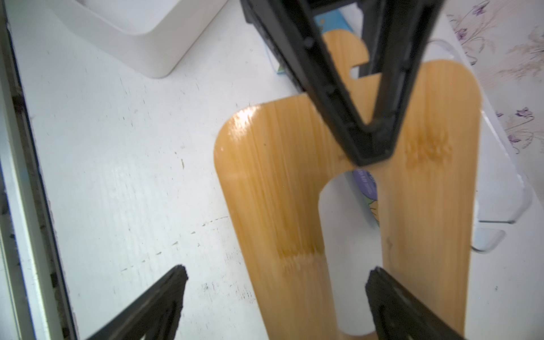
Please state the horizontal and vertical adjustment that aligns the gripper's axis with the stiff bamboo lid at (280, 191). Answer in meters.
Move the gripper 0.003 meters right and 0.040 meters up.

Along the line the hand is pointing, how far ahead of the fingertips does the stiff bamboo lid at (280, 191) lie in meters?
Around 0.011 meters forward.

